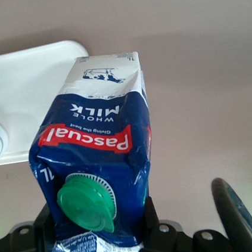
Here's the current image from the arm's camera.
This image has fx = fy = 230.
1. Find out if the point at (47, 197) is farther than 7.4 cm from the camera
Yep.
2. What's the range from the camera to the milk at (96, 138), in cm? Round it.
Roughly 14 cm.
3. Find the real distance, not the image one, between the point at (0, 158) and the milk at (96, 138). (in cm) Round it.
Close to 44 cm.
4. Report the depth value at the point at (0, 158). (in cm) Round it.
I'd estimate 49 cm.
